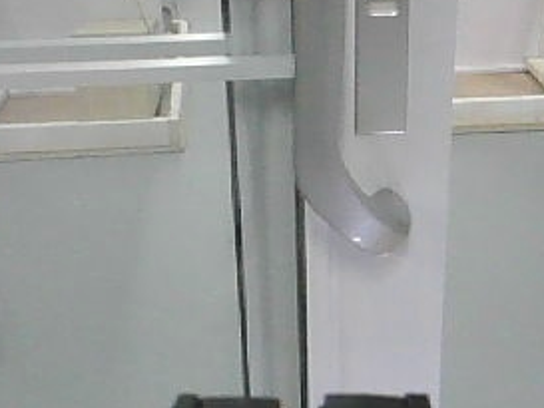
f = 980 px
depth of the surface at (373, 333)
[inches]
roughly 22.0 in
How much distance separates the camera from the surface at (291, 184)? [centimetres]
roughly 58.2 cm
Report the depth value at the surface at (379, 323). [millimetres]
roughly 550 mm
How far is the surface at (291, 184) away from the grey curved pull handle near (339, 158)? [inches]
roughly 2.1 in
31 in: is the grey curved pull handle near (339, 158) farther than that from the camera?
nope
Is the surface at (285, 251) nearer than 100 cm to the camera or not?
yep
